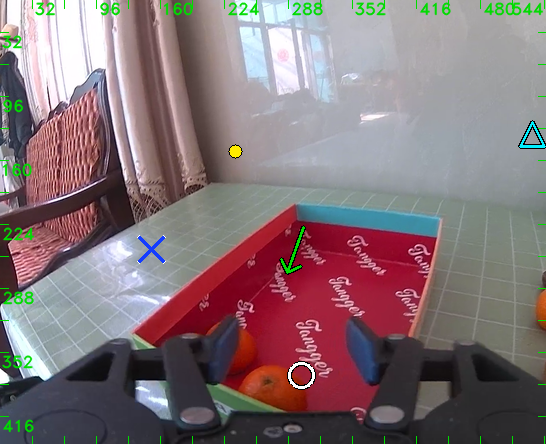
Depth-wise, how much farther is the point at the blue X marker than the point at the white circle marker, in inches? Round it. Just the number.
9
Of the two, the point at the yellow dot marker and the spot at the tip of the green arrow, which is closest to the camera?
spot at the tip of the green arrow
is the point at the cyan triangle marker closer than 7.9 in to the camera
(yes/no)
No
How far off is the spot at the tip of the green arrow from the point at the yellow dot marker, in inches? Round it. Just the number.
18
